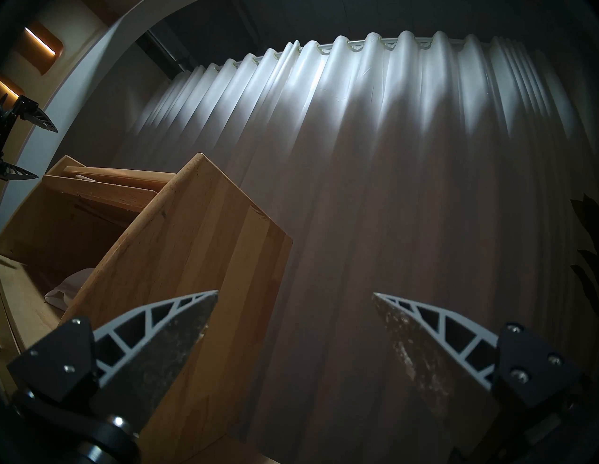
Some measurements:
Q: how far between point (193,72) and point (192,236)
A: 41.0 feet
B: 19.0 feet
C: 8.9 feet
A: C
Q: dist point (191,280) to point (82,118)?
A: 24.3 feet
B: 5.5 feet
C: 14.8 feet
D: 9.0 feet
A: D
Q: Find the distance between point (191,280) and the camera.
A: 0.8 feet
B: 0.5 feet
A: A
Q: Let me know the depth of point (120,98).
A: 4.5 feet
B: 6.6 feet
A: B
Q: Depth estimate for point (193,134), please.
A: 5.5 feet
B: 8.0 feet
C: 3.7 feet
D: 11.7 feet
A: A
